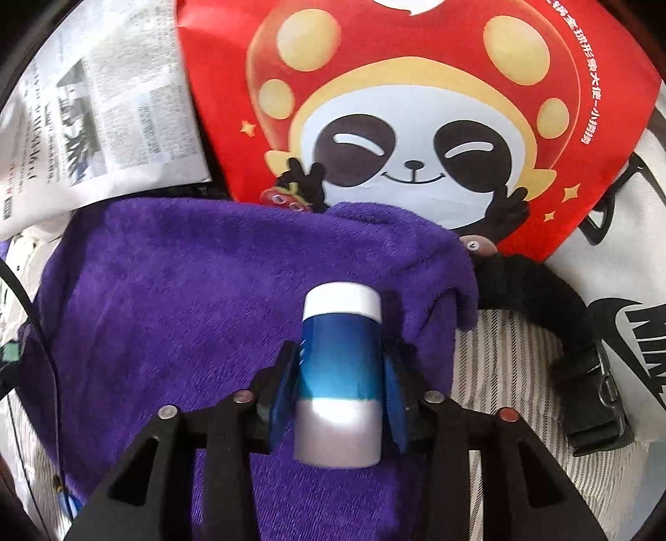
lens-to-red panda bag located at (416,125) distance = 8.7 cm
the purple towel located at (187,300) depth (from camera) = 14.1 cm
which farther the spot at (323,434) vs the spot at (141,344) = the spot at (141,344)
